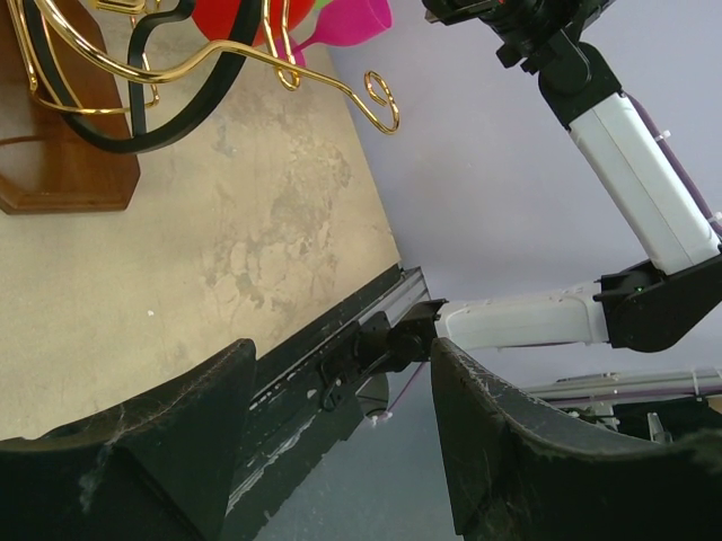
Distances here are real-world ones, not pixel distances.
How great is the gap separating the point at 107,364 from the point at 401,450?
477 mm

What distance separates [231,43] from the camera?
7.57 inches

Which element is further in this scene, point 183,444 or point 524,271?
point 524,271

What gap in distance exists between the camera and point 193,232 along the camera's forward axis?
1.530 ft

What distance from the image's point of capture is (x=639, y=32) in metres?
0.618

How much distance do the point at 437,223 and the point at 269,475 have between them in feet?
1.818

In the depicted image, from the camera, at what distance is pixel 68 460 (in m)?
0.053

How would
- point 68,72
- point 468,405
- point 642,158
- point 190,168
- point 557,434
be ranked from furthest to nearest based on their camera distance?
point 190,168 > point 642,158 > point 68,72 > point 468,405 > point 557,434

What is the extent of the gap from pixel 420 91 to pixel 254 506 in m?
0.699

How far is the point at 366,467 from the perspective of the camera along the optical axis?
2.010ft

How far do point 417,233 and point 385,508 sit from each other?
49.6 cm

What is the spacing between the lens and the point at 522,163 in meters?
0.748

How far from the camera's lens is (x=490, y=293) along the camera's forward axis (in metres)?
0.850

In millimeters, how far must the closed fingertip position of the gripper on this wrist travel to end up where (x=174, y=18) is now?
249

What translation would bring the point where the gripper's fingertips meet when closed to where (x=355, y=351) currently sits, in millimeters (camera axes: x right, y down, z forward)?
(-7, 87, 491)

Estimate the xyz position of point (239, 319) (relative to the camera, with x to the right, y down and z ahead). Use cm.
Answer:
(-14.3, 5.1, 49.5)

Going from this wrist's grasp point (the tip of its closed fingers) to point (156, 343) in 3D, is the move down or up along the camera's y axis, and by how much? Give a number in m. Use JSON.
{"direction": "down", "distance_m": 0.039}

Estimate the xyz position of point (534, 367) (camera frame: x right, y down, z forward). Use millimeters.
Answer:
(328, 183, 855)

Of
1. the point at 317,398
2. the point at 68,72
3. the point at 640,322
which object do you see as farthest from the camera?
the point at 317,398

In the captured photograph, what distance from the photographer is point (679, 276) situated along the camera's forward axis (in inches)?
15.99

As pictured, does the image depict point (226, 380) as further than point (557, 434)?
Yes

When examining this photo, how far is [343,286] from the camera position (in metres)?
0.680

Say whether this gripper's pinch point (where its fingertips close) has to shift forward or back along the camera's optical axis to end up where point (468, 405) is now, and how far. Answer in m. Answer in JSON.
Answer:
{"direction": "back", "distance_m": 0.051}

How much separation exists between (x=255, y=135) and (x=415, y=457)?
1.844 ft

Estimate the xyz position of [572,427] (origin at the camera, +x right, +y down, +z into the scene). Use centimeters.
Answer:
(3.5, 2.6, 7.5)

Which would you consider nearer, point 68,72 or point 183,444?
point 183,444

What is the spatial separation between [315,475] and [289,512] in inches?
2.20
